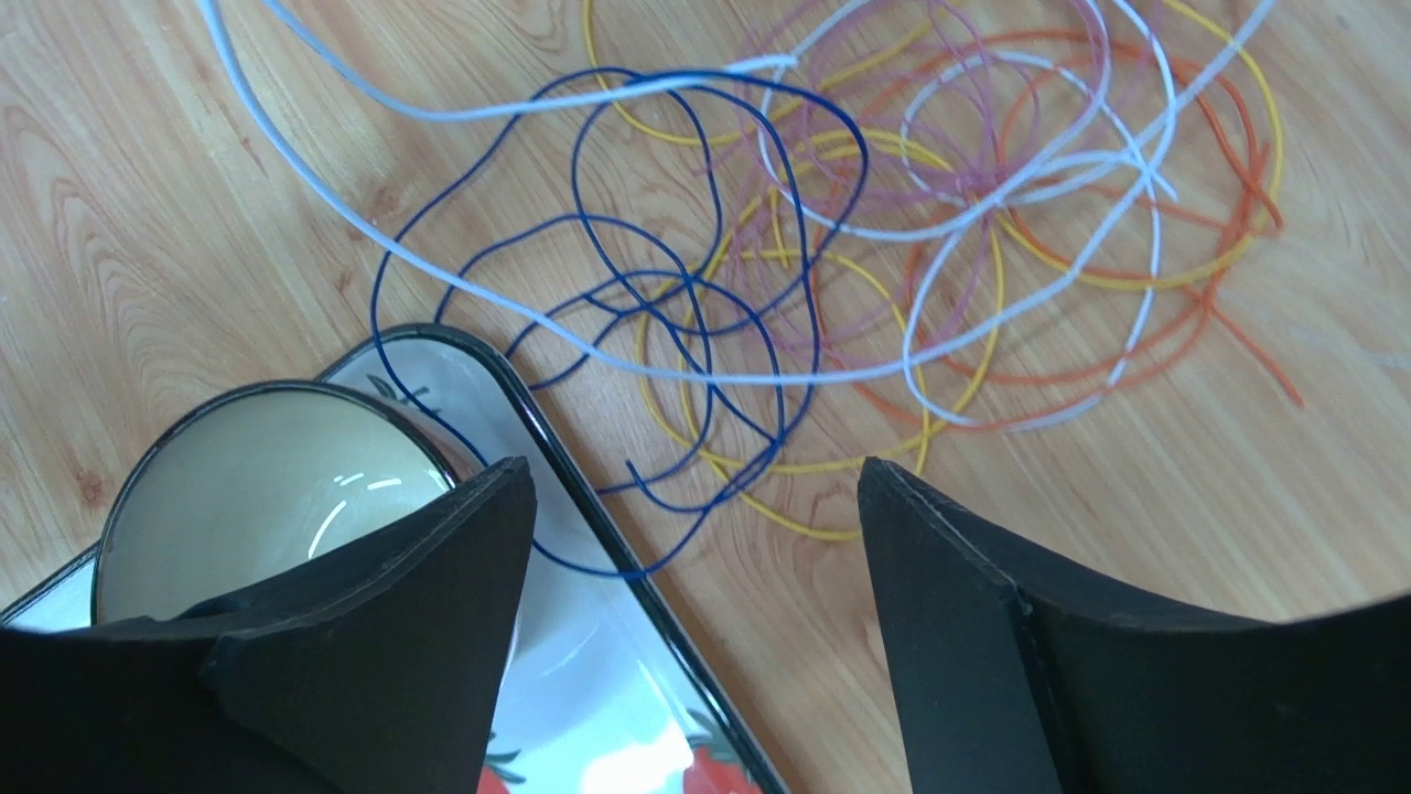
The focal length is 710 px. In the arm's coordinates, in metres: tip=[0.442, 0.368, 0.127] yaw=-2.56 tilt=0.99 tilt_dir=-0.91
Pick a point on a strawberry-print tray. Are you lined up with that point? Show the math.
Strawberry-print tray: at (620, 723)
Where the gripper would land, going straight down: (732, 471)
Offset right in the image ≈ -0.042 m
Offset up in the image ≈ -0.089 m
Image right, in the arm's axes = (cos(yaw), sin(yaw)) = (cos(-2.56), sin(-2.56)) = (-0.836, -0.549)
Image up, in the arm's axes = (-sin(yaw), cos(yaw)) = (0.549, -0.836)
Move = offset right · image right + offset up · image up = -0.042 · (-0.836, -0.549) + (-0.089) · (0.549, -0.836) = (-0.014, 0.097) m
Target = tip + move = (0.442, 0.368) + (-0.014, 0.097) = (0.428, 0.465) m
Length of the move = √((-0.014)² + 0.097²) = 0.098 m
Lined up (within 0.02 m)? 0.098 ≥ 0.02, so no
